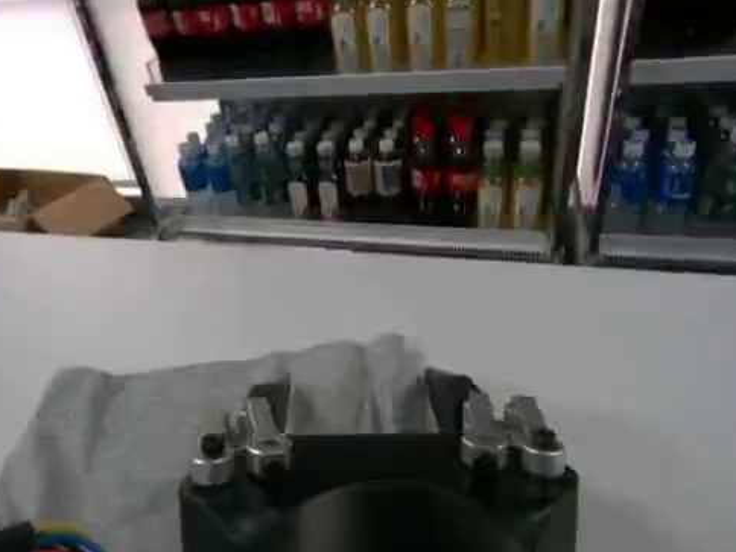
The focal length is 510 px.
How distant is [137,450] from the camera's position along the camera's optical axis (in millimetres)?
187

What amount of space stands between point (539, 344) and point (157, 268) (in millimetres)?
209

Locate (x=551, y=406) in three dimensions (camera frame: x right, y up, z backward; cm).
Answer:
(6.7, -4.8, -18.6)

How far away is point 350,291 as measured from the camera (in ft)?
0.82

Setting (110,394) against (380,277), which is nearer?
(110,394)

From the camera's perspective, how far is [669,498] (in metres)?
0.16

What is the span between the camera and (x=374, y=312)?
236 millimetres

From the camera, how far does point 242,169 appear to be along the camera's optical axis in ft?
3.50

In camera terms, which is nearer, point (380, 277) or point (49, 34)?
point (380, 277)

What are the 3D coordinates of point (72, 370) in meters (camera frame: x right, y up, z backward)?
(-0.137, -0.043, -0.226)

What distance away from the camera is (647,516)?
152 mm

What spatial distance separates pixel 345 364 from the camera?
21.1cm

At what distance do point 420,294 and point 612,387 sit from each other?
91mm

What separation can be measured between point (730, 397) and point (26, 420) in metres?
0.28

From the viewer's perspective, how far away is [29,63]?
1.98 meters

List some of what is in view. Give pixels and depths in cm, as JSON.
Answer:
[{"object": "shirt", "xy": [148, 429], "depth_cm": 19.4}]

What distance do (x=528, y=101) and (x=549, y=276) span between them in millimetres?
865

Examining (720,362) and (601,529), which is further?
(720,362)
